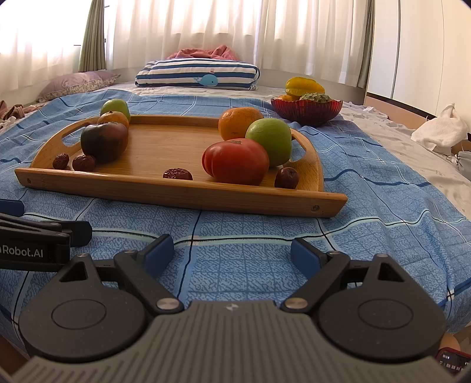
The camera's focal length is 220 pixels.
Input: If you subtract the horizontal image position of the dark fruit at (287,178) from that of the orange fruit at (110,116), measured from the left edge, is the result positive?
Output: No
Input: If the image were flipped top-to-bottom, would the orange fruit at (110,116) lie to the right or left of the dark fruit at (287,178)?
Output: Left
